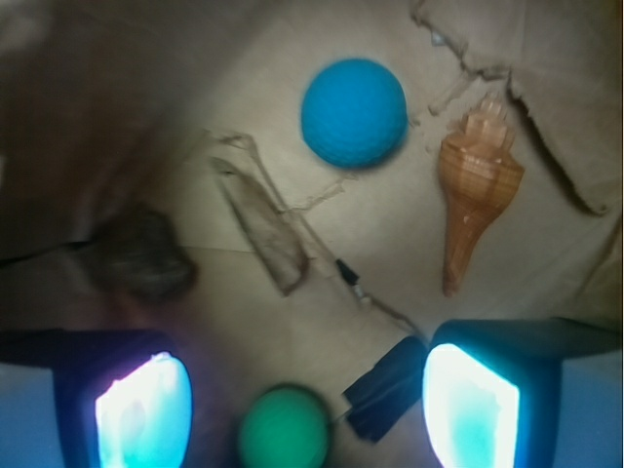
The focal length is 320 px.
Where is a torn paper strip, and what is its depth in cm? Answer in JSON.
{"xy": [259, 223], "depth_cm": 13.0}
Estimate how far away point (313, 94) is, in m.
0.12
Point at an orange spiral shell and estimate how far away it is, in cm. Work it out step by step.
Location: (474, 184)
Edges: (446, 198), (514, 195)
Apparent size = sqrt((514 - 446)^2 + (198 - 195)^2) = 68 px
Physical size: about 2.5 cm
Distance = focal length * physical size / apparent size = 320 * 2.5 / 68 = 11.8 cm
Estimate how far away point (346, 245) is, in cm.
14.6
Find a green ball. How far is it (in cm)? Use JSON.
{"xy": [284, 430], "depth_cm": 13.1}
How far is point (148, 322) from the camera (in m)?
0.17
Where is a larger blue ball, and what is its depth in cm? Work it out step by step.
Location: (354, 113)
Edges: (346, 58), (359, 168)
Apparent size = sqrt((359 - 346)^2 + (168 - 58)^2) = 111 px
Physical size: about 4.0 cm
Distance = focal length * physical size / apparent size = 320 * 4.0 / 111 = 11.5 cm
